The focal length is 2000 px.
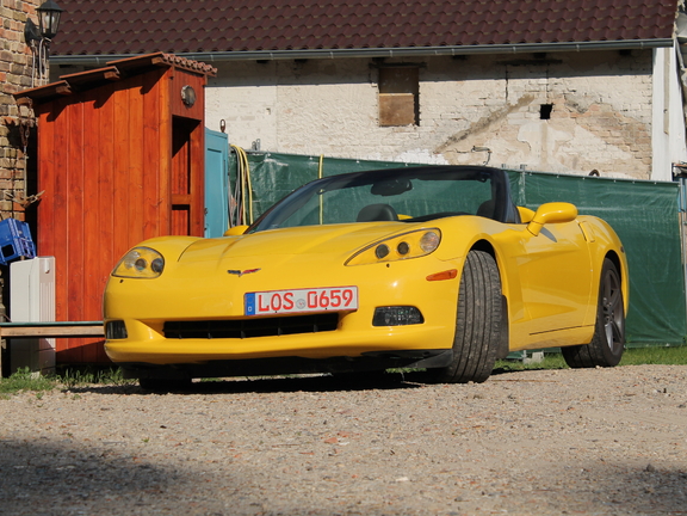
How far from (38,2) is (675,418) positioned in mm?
10147

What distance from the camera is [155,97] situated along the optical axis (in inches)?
616

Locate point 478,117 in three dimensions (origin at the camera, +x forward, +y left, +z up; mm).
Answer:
(37652, -2548, 2638)

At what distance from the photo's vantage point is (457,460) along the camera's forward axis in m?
6.90

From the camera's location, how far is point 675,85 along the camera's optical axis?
4591 centimetres

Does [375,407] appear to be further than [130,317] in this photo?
No

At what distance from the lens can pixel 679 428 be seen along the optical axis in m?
8.34

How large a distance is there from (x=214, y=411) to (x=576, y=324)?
466cm

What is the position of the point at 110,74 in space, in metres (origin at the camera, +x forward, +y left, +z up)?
(15.59, 1.82, 1.43)

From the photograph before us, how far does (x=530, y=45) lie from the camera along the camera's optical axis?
35.6m

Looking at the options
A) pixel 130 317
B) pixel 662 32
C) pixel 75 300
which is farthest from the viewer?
pixel 662 32

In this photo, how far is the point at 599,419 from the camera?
28.2 feet

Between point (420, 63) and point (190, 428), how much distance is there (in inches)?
1194

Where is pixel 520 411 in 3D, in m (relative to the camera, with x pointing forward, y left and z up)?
(8.90, -0.79, -0.68)

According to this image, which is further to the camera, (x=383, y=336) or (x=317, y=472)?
(x=383, y=336)

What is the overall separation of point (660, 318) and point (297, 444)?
14.5 metres

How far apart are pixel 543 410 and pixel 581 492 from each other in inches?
118

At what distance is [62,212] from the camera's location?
16068 millimetres

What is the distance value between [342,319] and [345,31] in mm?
28323

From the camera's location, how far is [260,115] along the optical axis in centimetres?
3914

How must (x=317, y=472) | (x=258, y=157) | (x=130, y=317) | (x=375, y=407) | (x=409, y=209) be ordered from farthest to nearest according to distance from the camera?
(x=258, y=157), (x=409, y=209), (x=130, y=317), (x=375, y=407), (x=317, y=472)

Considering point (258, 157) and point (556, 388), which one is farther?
point (258, 157)

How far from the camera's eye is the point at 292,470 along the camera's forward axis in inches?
261
